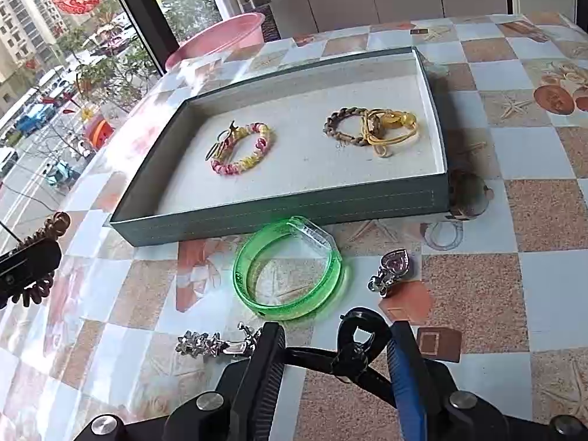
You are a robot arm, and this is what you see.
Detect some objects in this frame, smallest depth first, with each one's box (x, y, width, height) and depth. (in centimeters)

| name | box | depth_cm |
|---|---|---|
| silver hair clip | [175, 323, 86, 35] | 22.1 |
| silver hair clip | [368, 249, 42, 48] | 22.3 |
| silver heart pendant | [381, 249, 29, 30] | 22.4 |
| yellow bracelet | [361, 109, 57, 48] | 30.6 |
| brown braided bracelet | [324, 107, 58, 39] | 33.0 |
| gray shallow box | [110, 47, 339, 199] | 33.9 |
| pink beaded bracelet | [207, 122, 67, 53] | 35.2 |
| pink plastic basin | [165, 12, 100, 59] | 114.9 |

